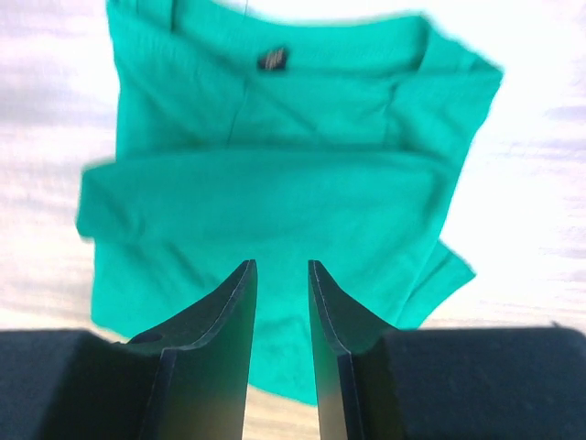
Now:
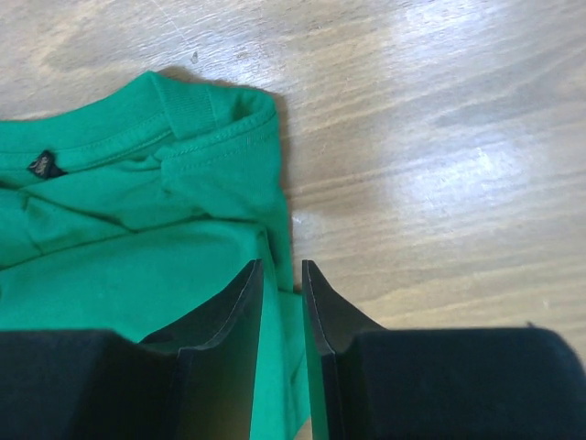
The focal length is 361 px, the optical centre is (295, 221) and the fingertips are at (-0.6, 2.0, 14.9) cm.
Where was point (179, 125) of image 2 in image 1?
[436, 59]
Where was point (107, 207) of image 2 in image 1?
[316, 114]
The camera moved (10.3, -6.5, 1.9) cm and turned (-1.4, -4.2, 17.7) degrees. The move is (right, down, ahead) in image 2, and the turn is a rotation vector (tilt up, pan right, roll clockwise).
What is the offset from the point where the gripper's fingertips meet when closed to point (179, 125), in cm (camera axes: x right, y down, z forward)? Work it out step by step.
In image 1: (436, 59)
Lens distortion: small
Without the rotation = (436, 59) rotated by (1.4, 4.2, -17.7) degrees = (409, 3)
Parallax in x = 409 - 179 = 230 px
Pixels from centre = 409 - 295 = 114 px
Depth = (focal length * move right - pixels from centre * move ahead) / parallax = (361 * 10.3 - 114 * 1.9) / 230 = (3718.3 - 216.6) / 230 = 3501.7 / 230 = 15.2 cm
Right of the camera = (x - centre x) * depth / focal length = (179 - 295) * 15.2 / 361 = -4.9 cm
Down from the camera = (y - centre y) * depth / focal length = (125 - 221) * 15.2 / 361 = -4.0 cm
From the fingertips = (right, down, depth) - fingertips = (-4.9, -4.0, 15.2) - (-0.6, 2.0, 14.9) = (-4.3, -6.0, 0.3) cm
Between the fingers? no
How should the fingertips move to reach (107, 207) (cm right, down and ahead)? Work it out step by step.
In image 1: (316, 114)
Lens distortion: small
Without the rotation = (316, 114) rotated by (1.4, 4.2, -17.7) degrees = (307, 99)
Parallax in x = 307 - 107 = 200 px
Pixels from centre = 307 - 295 = 12 px
Depth = (focal length * move right - pixels from centre * move ahead) / parallax = (361 * 10.3 - 12 * 1.9) / 200 = (3718.3 - 22.8) / 200 = 3695.5 / 200 = 18.5 cm
Right of the camera = (x - centre x) * depth / focal length = (107 - 295) * 18.5 / 361 = -9.6 cm
Down from the camera = (y - centre y) * depth / focal length = (207 - 221) * 18.5 / 361 = -0.7 cm
From the fingertips = (right, down, depth) - fingertips = (-9.6, -0.7, 18.5) - (-0.6, 2.0, 14.9) = (-9.0, -2.7, 3.6) cm
Between the fingers? no
